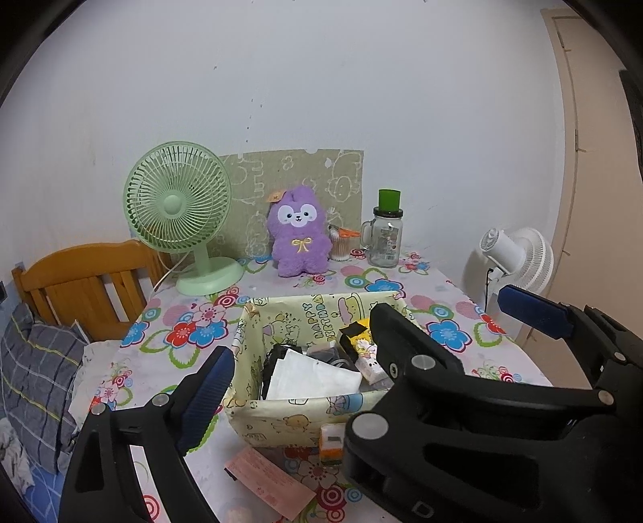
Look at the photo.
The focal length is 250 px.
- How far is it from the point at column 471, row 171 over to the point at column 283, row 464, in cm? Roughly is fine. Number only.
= 89
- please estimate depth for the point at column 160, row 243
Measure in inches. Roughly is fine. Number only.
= 15
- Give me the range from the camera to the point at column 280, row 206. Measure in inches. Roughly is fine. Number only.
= 22
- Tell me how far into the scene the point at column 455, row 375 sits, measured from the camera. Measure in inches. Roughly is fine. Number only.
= 2
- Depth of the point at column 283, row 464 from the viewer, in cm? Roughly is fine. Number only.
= 20
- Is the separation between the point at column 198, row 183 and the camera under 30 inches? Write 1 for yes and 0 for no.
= 1
